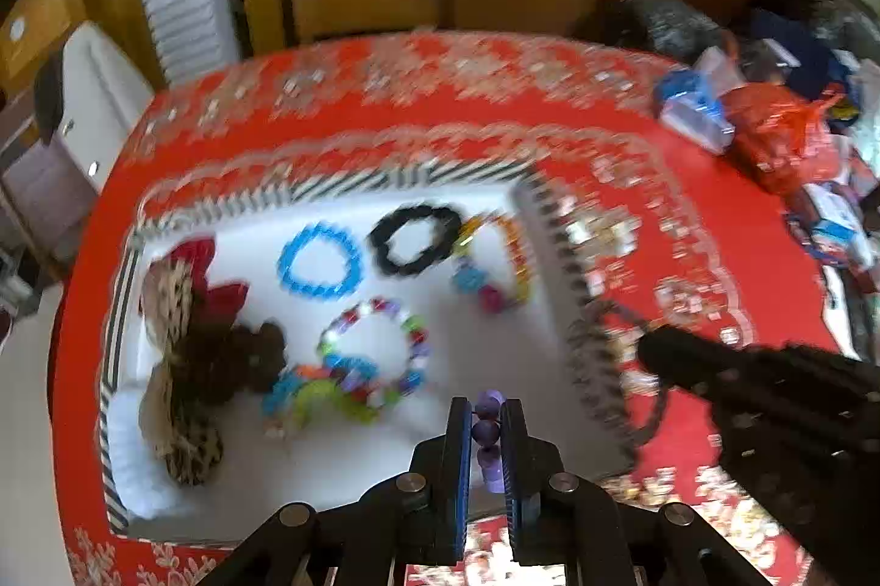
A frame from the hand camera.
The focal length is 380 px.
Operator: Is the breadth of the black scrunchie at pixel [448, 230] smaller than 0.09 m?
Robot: Yep.
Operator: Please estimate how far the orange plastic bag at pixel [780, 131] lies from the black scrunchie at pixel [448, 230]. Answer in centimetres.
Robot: 45.9 cm.
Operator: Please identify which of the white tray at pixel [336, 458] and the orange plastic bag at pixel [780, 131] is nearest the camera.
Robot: The white tray.
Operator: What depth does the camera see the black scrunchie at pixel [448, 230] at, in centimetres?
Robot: 25.7 cm.
